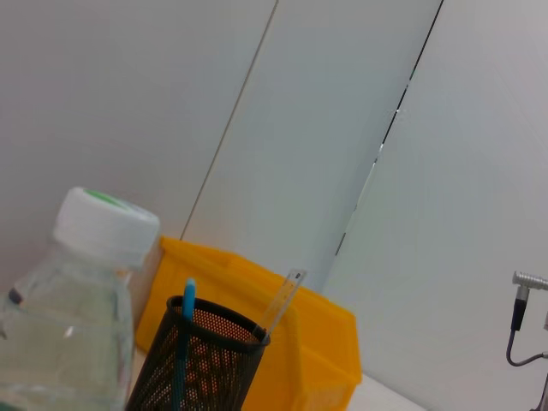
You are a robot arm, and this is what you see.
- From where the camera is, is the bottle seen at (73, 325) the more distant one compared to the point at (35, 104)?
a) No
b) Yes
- a)
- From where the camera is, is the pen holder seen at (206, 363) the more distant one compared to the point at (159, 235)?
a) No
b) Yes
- a)
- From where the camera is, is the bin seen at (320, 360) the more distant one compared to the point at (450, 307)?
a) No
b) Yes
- a)
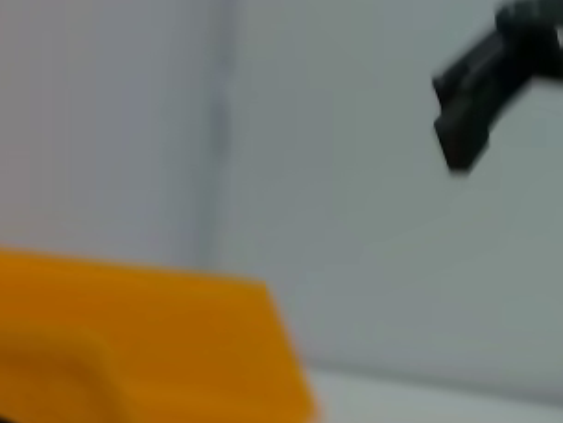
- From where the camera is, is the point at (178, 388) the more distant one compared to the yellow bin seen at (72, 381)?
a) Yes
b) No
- a)
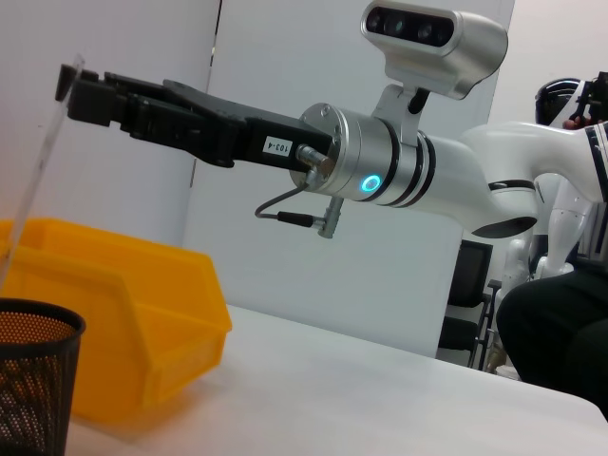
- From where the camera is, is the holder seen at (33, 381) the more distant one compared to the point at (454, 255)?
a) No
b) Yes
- a)
